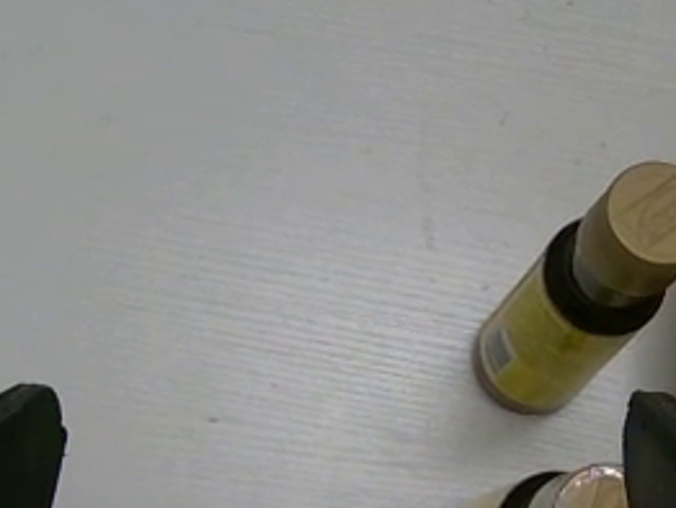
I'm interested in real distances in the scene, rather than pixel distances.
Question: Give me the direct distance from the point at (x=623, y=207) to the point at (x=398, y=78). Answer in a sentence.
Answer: From the point at (x=623, y=207) to the point at (x=398, y=78) it is 7.8 inches.

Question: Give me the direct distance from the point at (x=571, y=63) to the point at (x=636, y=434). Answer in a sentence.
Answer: From the point at (x=571, y=63) to the point at (x=636, y=434) it is 12.5 inches.

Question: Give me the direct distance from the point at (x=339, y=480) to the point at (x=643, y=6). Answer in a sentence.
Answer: From the point at (x=339, y=480) to the point at (x=643, y=6) it is 9.7 inches.

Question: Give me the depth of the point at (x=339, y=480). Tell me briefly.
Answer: The depth of the point at (x=339, y=480) is 14.6 inches.

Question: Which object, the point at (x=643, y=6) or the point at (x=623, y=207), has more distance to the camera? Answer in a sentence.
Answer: Between the point at (x=643, y=6) and the point at (x=623, y=207), the one lying at greater depth is the point at (x=643, y=6).

